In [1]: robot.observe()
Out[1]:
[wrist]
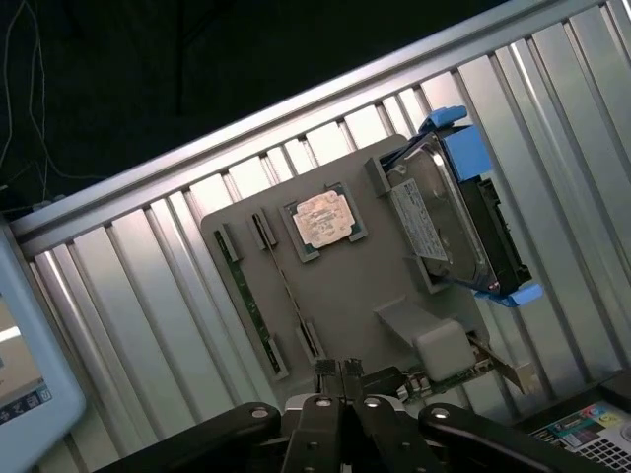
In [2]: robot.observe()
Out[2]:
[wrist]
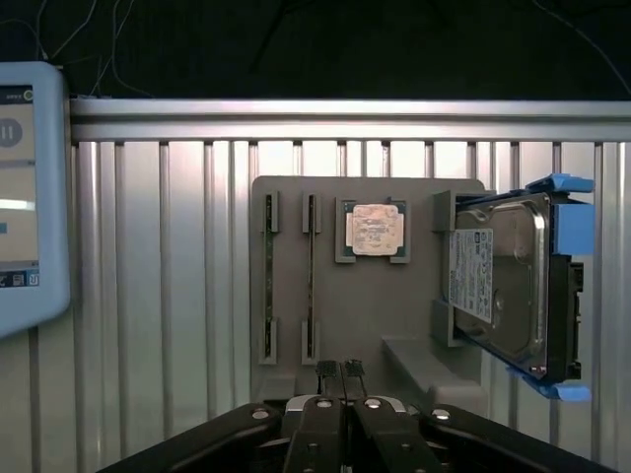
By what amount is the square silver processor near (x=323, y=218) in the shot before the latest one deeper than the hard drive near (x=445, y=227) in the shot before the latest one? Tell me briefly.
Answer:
It's 9.9 centimeters deeper.
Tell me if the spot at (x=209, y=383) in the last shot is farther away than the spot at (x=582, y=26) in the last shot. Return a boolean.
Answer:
False
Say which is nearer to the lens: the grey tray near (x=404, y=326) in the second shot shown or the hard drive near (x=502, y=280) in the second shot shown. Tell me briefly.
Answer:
That would be the hard drive.
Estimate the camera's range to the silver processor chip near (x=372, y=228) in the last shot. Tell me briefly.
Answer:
About 33.0 centimeters.
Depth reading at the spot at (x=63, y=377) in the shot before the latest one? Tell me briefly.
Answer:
Its depth is about 32.5 centimeters.
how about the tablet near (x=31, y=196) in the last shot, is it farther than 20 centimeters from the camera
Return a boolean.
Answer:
True
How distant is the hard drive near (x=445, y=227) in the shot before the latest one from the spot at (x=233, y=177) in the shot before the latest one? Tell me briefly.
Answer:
Straight line: 20.4 centimeters.
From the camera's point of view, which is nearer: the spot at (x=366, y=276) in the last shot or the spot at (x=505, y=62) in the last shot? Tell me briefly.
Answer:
I'd say the spot at (x=366, y=276) in the last shot.
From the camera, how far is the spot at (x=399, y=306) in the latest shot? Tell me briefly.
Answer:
It's 34.4 centimeters away.
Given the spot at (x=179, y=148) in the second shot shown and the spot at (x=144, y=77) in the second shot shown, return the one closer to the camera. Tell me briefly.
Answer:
The spot at (x=179, y=148) in the second shot shown.
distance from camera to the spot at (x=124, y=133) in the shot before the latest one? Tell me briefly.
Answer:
The spot at (x=124, y=133) in the shot before the latest one sits about 113.6 centimeters away.
